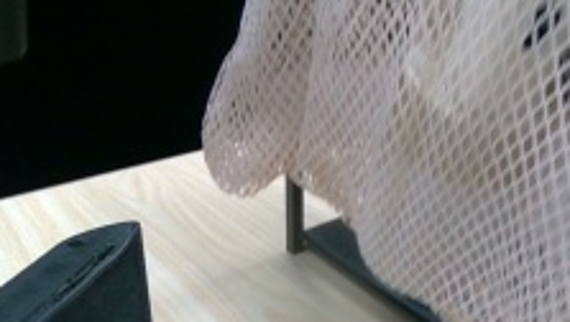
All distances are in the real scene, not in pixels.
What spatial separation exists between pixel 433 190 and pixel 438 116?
32 millimetres

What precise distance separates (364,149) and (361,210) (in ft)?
0.096

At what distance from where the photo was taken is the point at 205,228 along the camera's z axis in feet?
1.555

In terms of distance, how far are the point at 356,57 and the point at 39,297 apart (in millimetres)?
193

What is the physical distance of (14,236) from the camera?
1.536 ft

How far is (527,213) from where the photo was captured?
0.627 ft

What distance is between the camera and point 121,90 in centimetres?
137.9

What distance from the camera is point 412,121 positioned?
211 mm

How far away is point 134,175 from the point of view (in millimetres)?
574

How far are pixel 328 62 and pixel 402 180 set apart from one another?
6.5 cm

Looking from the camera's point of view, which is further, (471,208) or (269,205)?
(269,205)

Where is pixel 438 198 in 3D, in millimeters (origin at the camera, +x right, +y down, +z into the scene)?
(61, 15, 216)

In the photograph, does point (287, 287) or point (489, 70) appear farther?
point (287, 287)

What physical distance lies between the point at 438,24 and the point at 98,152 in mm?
1293

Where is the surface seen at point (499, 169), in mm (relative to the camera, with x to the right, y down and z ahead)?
(78, 3, 195)

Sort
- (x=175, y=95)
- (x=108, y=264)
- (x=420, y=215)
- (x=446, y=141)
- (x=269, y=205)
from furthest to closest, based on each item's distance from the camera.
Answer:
(x=175, y=95)
(x=269, y=205)
(x=420, y=215)
(x=446, y=141)
(x=108, y=264)

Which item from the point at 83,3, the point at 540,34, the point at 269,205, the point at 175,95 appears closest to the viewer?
the point at 540,34

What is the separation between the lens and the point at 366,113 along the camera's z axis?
0.240 metres

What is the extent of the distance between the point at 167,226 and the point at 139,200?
0.186 ft

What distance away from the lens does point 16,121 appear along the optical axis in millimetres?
1265

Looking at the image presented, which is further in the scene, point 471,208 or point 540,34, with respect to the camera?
point 471,208

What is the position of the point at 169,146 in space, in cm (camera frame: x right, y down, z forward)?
(-29.5, -3.3, 150.0)

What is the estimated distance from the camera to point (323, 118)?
26.2cm
